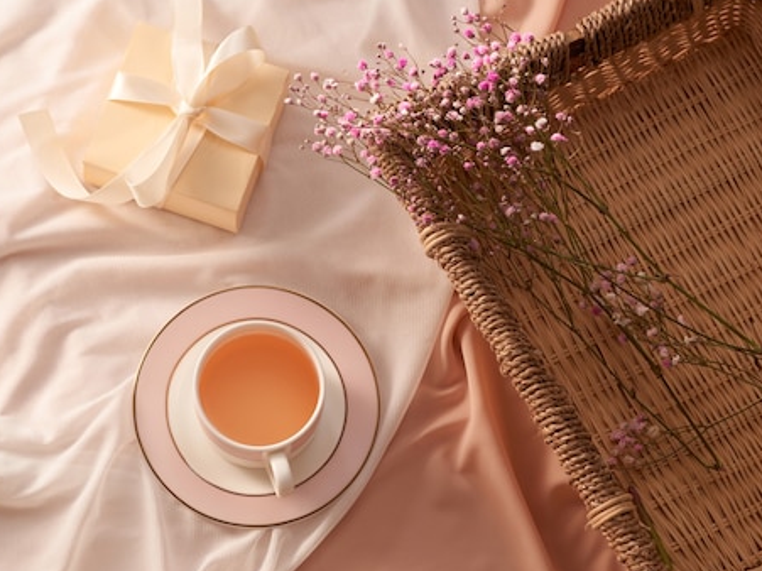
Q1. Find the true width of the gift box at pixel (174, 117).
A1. 11.1 cm

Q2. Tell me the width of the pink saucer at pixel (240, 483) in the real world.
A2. 14.7 cm

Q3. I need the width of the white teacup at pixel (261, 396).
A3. 7.7 cm

